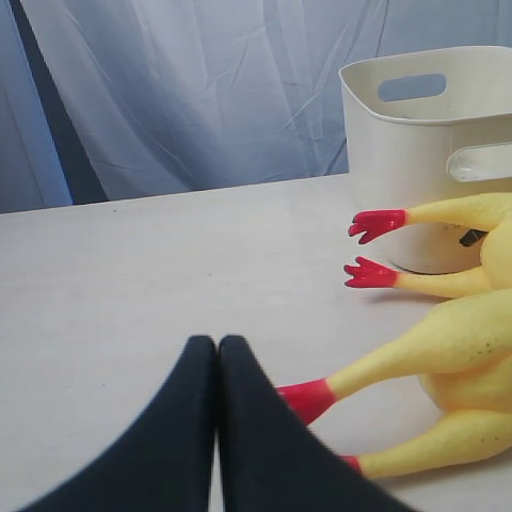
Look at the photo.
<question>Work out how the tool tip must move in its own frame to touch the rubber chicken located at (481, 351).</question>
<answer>5.5in to the right, 3.3in down and 5.4in forward</answer>
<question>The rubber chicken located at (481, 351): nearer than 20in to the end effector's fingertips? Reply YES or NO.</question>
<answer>YES</answer>
